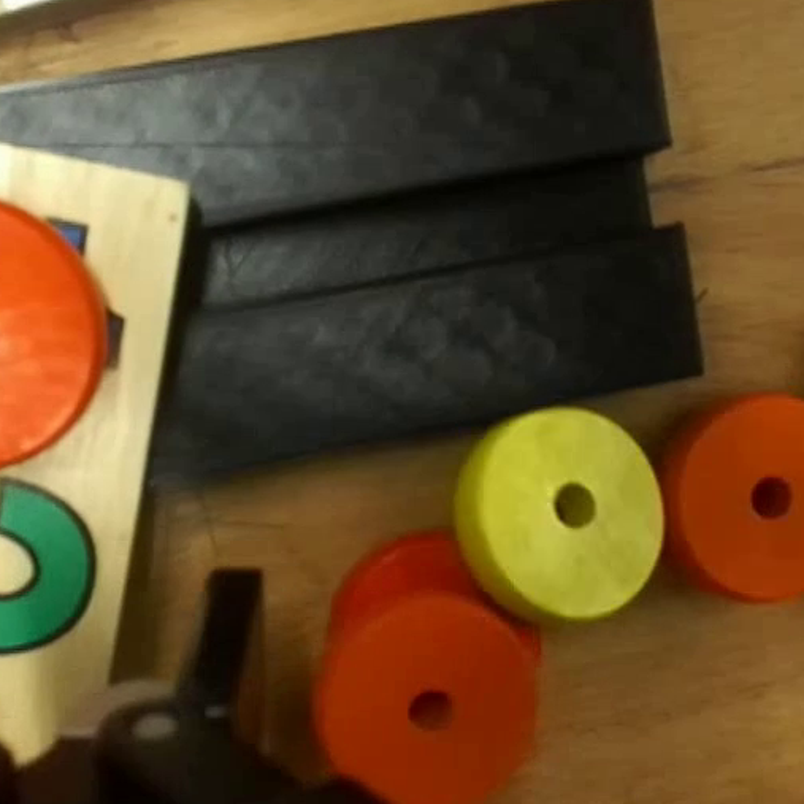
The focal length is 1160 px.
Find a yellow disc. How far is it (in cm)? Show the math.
Pixel: (557, 489)
Edges: (558, 408), (558, 620)
Span in the image = 620 - 408 = 212 px
Actual span ≈ 3.5 cm
Distance from the camera = focal length × actual span / span in the image = 1160 × 3.5 / 212 = 19.2 cm
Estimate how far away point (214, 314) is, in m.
0.181
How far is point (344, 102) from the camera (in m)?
0.179
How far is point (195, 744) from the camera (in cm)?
11.2
